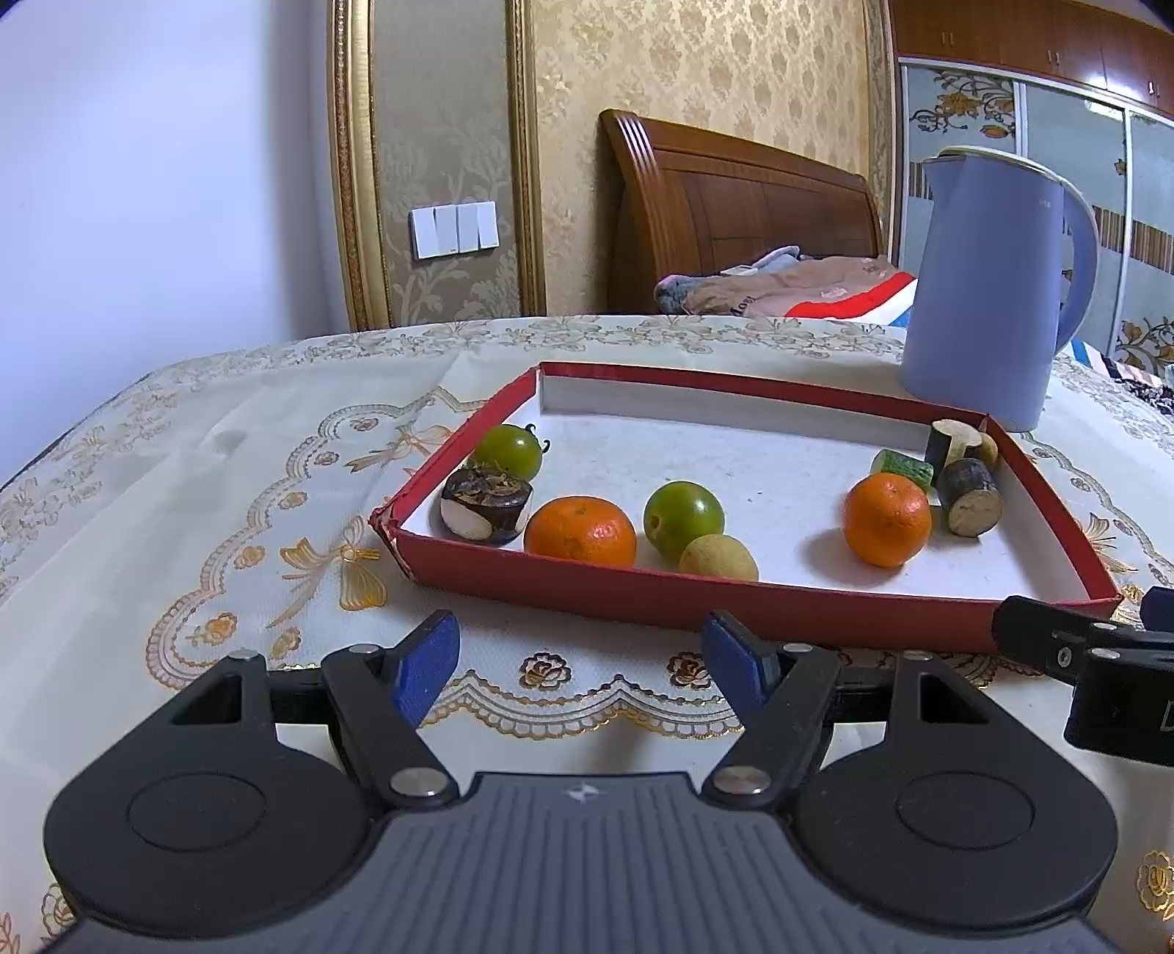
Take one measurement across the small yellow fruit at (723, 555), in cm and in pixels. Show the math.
Actual span: about 2.7 cm
Opposite edges: (683, 551), (753, 559)
Span in pixels = sqrt((753 - 683)^2 + (559 - 551)^2) = 70 px
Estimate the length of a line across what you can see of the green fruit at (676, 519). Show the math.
Actual span: about 3.2 cm
Opposite edges: (649, 540), (712, 494)
Span in pixels = sqrt((712 - 649)^2 + (540 - 494)^2) = 78 px
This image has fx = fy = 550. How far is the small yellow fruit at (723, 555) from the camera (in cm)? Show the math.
Distance = focal length * actual span / span in pixels = 550 * 2.7 / 70 = 21.2 cm
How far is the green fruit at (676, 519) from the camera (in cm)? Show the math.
Distance = focal length * actual span / span in pixels = 550 * 3.2 / 78 = 22.6 cm
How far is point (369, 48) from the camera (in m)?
0.617
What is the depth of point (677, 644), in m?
0.197
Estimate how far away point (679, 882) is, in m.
0.044
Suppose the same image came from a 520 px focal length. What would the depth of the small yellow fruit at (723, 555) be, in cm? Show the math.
Distance = focal length * actual span / span in pixels = 520 * 2.7 / 70 = 20.1 cm
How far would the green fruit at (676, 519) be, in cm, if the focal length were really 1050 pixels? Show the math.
Distance = focal length * actual span / span in pixels = 1050 * 3.2 / 78 = 43.1 cm
